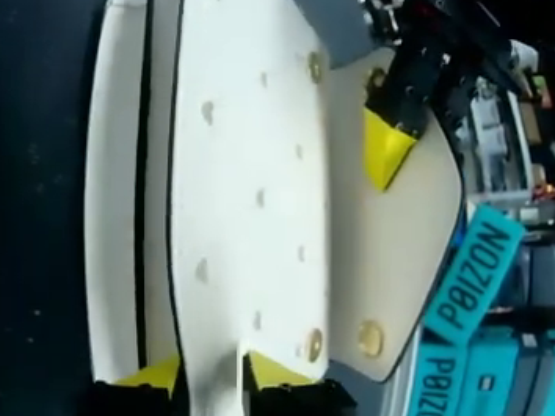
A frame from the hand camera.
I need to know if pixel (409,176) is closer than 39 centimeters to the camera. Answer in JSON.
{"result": true}
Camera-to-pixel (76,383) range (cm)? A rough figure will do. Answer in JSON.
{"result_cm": 10}
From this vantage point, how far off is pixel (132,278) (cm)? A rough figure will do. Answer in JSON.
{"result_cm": 13}
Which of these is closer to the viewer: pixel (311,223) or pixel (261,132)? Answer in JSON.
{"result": "pixel (261,132)"}
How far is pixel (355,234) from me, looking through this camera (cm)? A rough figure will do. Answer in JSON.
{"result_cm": 18}
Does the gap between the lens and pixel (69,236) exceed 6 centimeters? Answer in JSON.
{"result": true}
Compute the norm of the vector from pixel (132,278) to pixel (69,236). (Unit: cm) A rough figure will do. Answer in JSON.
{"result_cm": 3}
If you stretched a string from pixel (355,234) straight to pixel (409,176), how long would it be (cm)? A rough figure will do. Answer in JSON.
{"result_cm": 4}
